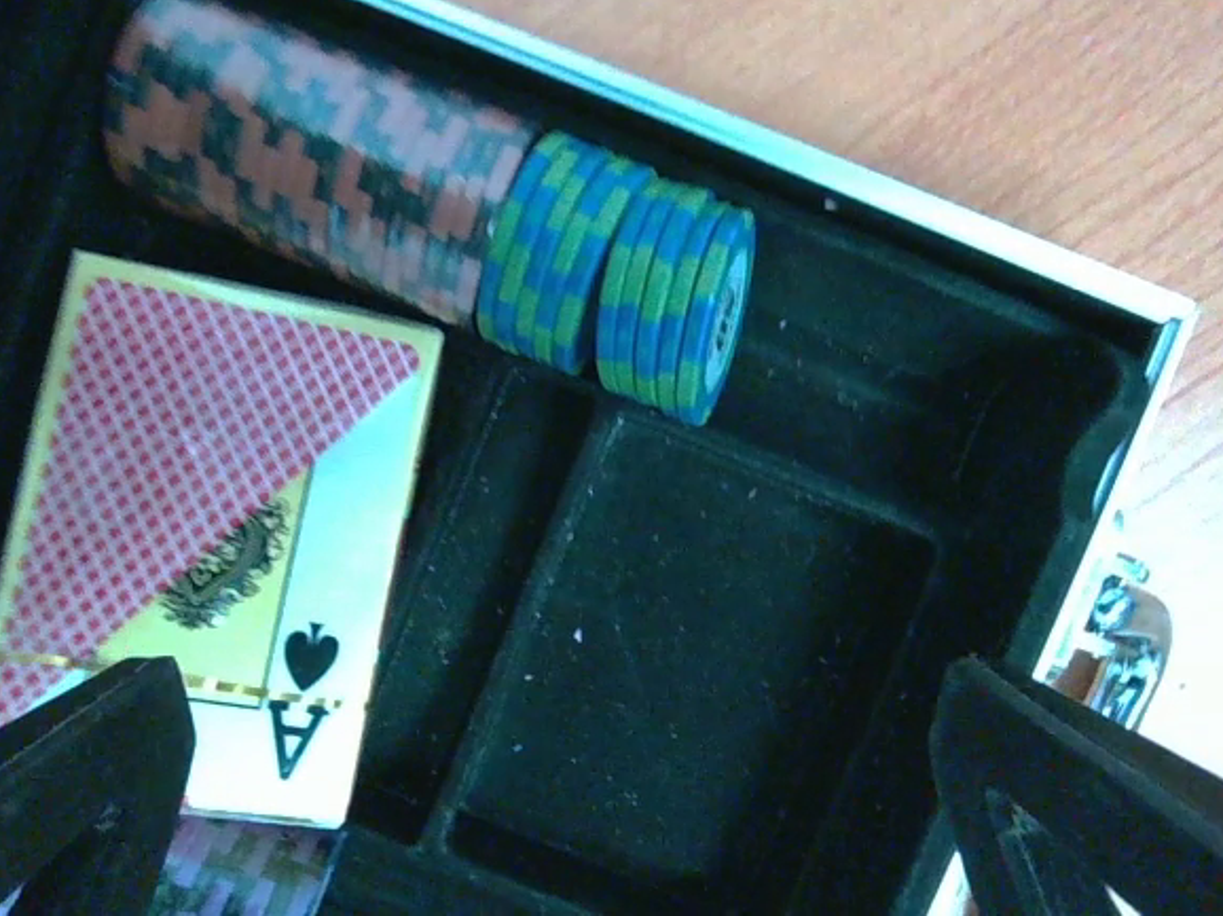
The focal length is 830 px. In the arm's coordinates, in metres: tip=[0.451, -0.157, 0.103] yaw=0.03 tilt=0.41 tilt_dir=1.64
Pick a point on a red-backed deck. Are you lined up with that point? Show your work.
Red-backed deck: pixel (208, 538)
Going straight down, the gripper lands at: (569, 568)
Gap right in the image ≈ -0.062 m
Gap up in the image ≈ 0.012 m
Image right, in the arm's axes = (cos(yaw), sin(yaw)) = (cos(0.03), sin(0.03)) = (1.000, 0.030)
Image up, in the arm's axes = (-sin(yaw), cos(yaw)) = (-0.030, 1.000)
Move = gap right · image right + gap up · image up = -0.062 · (1.000, 0.030) + 0.012 · (-0.030, 1.000) = (-0.062, 0.010) m
Goal = tip + move = (0.451, -0.157) + (-0.062, 0.010) = (0.389, -0.147) m
Distance to move = √((-0.062)² + 0.010²) = 0.063 m
Lined up (within 0.02 m)? 0.063 ≥ 0.02, so no
